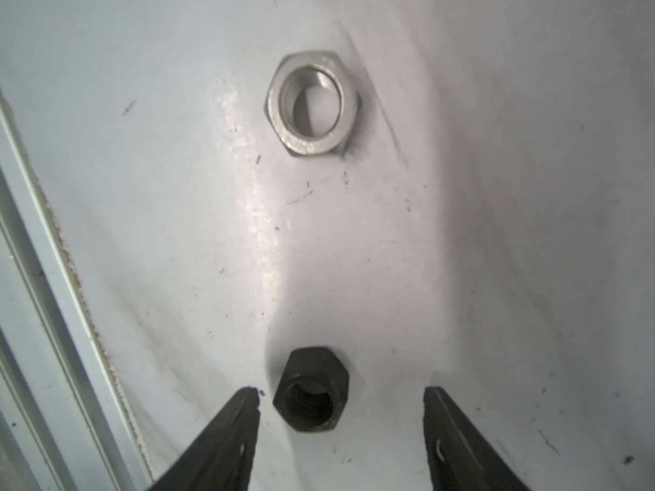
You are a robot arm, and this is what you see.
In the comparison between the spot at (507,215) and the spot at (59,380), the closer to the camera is the spot at (507,215).
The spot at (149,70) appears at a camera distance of 3.5 inches.
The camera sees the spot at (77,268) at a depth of 4.2 inches.
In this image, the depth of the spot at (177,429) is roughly 4.6 inches.
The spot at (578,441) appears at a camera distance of 3.8 inches.
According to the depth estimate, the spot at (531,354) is 3.6 inches from the camera.
